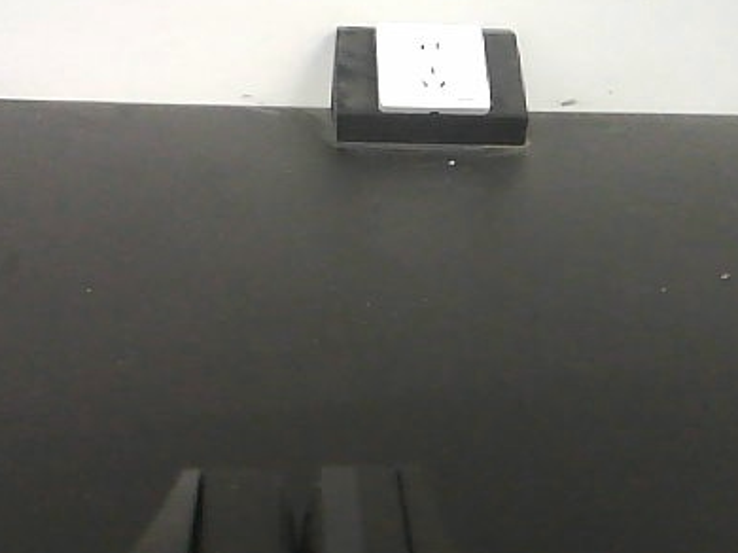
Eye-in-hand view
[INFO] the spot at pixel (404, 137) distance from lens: 71.7 cm
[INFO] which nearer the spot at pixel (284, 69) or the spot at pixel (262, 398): the spot at pixel (262, 398)
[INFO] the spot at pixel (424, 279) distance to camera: 52.5 cm
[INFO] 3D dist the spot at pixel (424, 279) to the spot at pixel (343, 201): 11.4 cm
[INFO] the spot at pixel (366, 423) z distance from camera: 40.3 cm
